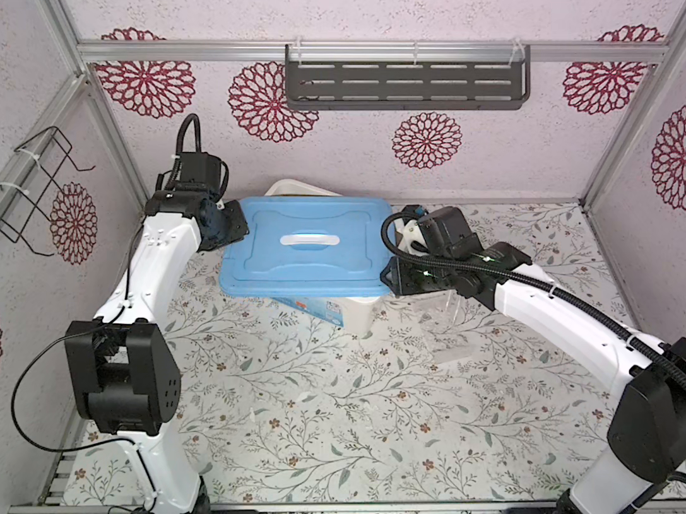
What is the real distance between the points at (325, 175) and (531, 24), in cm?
57.5
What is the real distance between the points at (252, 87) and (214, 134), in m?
0.163
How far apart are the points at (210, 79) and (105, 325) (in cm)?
68.2
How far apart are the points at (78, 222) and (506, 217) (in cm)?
100.5
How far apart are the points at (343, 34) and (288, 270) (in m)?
0.487
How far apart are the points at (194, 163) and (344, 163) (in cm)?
54.9
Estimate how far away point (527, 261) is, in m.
0.598
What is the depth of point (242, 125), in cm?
110.3
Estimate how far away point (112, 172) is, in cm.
114.5
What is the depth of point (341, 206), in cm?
97.8
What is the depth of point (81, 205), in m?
1.001
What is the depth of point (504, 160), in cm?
118.8
